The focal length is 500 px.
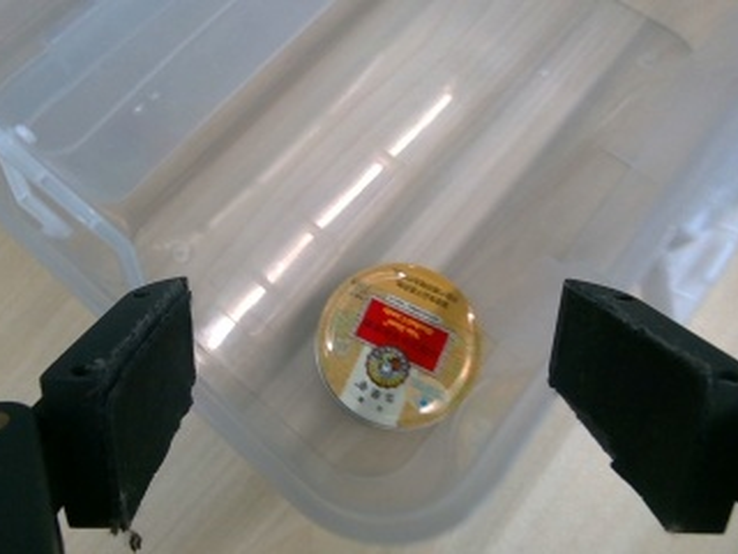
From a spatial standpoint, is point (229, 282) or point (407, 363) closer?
point (407, 363)

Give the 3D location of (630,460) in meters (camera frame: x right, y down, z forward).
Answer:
(0.041, 0.029, 0.081)

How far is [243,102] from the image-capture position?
0.274 m

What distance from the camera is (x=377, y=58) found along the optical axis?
0.287 m

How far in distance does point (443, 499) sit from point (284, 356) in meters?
0.094

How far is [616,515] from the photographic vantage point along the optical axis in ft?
0.723

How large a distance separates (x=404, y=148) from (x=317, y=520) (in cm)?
18.6

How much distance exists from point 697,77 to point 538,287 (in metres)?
0.161

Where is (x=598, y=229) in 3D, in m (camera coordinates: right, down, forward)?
(0.115, -0.024, 0.261)

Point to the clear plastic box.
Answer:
(487, 151)

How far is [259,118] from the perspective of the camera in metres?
0.271

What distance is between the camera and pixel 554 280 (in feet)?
0.826

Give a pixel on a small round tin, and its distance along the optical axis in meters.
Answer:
[395,345], 0.211 meters

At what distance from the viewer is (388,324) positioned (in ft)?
0.701

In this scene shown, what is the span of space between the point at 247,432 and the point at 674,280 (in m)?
0.183

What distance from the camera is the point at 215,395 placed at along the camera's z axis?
8.88 inches

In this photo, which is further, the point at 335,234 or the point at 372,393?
the point at 335,234

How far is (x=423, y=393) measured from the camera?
8.12 inches

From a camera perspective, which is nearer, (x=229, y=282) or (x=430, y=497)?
(x=430, y=497)
